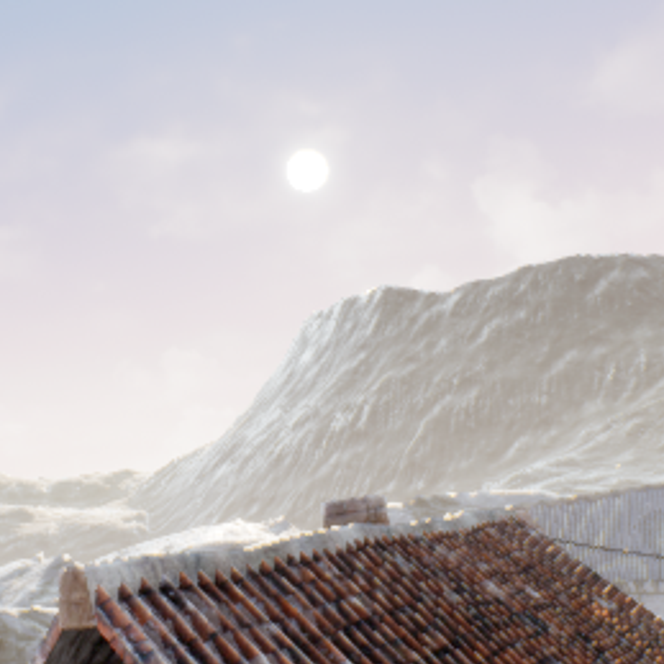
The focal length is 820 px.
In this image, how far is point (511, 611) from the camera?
8.00 m

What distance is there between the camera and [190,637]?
469 cm

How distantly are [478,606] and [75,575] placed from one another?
13.6 feet

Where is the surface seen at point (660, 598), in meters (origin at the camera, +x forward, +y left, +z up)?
(31.85, -11.12, -9.35)

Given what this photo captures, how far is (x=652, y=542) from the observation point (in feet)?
106

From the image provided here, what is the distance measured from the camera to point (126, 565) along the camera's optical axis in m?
4.85

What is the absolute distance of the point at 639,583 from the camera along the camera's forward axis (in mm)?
32026

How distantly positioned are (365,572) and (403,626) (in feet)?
1.87

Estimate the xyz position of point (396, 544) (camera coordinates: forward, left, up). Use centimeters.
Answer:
(782, -49, -193)

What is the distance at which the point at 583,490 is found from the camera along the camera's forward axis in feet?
257

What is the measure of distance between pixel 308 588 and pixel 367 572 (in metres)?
0.94

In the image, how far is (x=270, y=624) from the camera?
533 cm

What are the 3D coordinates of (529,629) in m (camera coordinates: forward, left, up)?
(7.76, -1.63, -2.60)

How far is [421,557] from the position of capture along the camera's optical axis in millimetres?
8028

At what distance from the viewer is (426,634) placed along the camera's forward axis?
6564 millimetres
